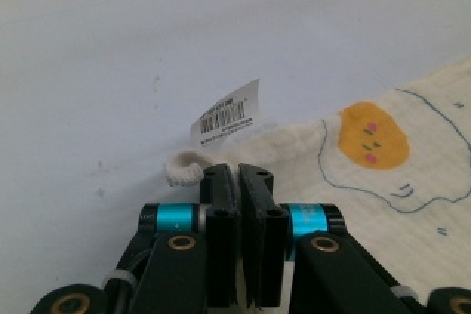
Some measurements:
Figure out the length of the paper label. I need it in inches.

I'd guess 1.1 inches.

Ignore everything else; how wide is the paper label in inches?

0.5 inches or so.

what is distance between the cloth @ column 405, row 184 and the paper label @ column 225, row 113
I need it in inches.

About 3.3 inches.

